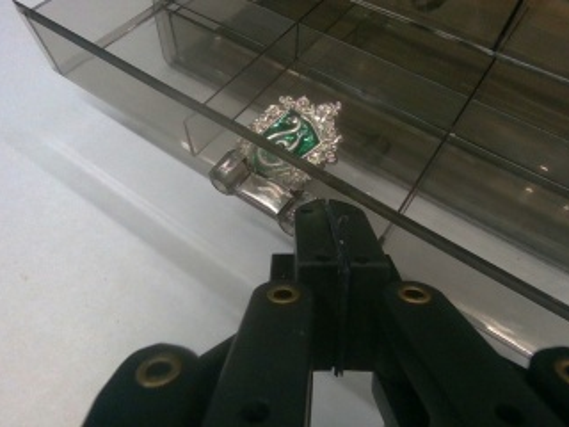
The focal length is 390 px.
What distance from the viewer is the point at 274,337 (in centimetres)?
6.0

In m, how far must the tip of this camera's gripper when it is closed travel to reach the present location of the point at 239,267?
0.05

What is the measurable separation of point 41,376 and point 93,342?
0.058 feet

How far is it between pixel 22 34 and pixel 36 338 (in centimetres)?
18.8

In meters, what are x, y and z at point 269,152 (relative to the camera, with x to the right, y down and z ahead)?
(-0.004, -0.015, 0.095)

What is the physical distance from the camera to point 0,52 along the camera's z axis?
0.712 ft

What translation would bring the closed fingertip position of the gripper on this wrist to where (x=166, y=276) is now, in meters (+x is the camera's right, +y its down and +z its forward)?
(-0.055, 0.018, 0.036)

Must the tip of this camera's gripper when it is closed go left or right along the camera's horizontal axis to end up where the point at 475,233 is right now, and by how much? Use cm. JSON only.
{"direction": "right", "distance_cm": 7.2}

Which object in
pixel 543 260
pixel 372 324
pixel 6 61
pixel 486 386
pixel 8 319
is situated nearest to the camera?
pixel 486 386

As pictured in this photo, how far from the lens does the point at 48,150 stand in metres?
0.18

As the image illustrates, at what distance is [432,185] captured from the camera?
172 millimetres

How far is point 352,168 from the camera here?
0.18m

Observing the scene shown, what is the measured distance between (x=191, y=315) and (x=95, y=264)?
4.4 centimetres

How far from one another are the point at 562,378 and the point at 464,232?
11.9cm

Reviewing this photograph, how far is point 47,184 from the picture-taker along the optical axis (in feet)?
0.56

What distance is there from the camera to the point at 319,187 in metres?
0.10

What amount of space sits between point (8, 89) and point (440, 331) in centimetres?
23.4

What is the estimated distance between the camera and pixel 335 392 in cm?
12.9

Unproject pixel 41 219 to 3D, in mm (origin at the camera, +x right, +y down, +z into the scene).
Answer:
(-100, 3, 160)

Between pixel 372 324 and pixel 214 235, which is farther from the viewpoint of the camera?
pixel 214 235

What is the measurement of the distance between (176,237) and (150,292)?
2.5 centimetres

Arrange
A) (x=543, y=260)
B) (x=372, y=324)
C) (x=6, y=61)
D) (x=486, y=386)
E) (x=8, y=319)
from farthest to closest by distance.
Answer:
(x=6, y=61) → (x=543, y=260) → (x=8, y=319) → (x=372, y=324) → (x=486, y=386)

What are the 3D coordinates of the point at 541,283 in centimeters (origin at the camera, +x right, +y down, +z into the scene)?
(10.4, 2.8, 15.4)

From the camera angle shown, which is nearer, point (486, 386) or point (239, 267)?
point (486, 386)

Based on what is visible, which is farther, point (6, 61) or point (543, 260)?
point (6, 61)

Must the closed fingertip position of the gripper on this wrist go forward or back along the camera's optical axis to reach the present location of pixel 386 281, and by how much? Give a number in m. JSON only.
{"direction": "back", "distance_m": 0.038}

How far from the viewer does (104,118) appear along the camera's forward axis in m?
0.19
